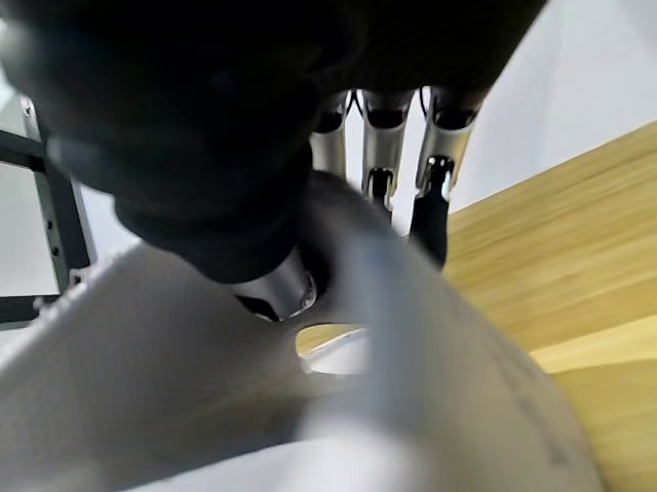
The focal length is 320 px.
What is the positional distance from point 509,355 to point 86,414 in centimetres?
10.1

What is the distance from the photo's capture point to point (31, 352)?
2.24 inches

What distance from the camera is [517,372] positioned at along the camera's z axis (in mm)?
86

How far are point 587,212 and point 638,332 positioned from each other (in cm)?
5.7

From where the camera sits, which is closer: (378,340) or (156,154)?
(156,154)

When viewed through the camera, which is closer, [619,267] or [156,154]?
[156,154]

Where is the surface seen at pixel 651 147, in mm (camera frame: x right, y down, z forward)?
(152, -52, 143)

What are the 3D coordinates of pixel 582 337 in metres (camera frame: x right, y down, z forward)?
(0.121, 0.034, 0.146)

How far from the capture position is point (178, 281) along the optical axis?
9.0 centimetres

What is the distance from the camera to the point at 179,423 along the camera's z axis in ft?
0.247

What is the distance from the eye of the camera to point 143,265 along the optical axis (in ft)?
0.286

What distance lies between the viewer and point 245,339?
83 mm

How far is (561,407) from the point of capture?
11.0 cm

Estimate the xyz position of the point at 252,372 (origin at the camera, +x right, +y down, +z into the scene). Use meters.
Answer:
(-0.016, 0.030, 0.087)

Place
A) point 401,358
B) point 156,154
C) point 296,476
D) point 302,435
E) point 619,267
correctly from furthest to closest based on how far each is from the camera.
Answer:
point 619,267 → point 302,435 → point 296,476 → point 401,358 → point 156,154

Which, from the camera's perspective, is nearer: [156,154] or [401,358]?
[156,154]

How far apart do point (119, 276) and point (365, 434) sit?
0.072 metres

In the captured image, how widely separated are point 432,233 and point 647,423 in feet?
0.313

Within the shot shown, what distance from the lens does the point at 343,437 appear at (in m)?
0.070

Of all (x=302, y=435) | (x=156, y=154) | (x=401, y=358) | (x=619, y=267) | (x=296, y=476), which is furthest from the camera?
(x=619, y=267)

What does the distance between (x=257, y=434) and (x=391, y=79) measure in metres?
0.090

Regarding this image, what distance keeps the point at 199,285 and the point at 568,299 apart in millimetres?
163

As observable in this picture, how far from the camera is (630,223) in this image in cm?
14.5
